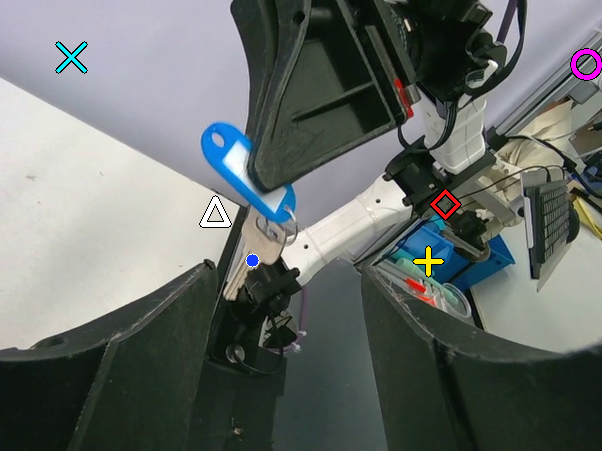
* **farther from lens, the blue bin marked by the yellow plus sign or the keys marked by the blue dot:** blue bin
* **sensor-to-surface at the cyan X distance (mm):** 664
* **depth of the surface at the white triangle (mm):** 733
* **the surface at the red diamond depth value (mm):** 541
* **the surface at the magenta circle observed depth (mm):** 557
